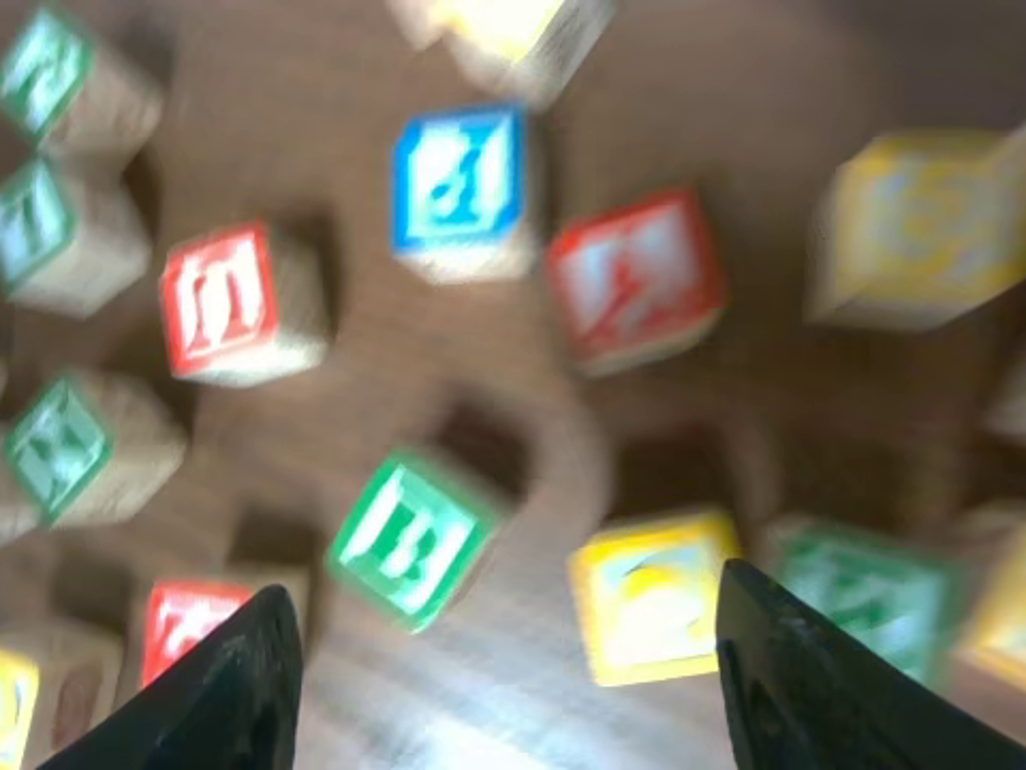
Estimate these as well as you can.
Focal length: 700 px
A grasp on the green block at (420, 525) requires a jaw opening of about 0.031m.
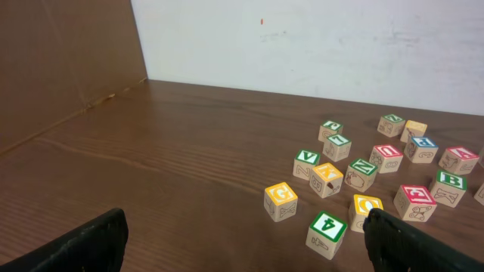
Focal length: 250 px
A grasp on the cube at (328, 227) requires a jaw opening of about 0.035m.
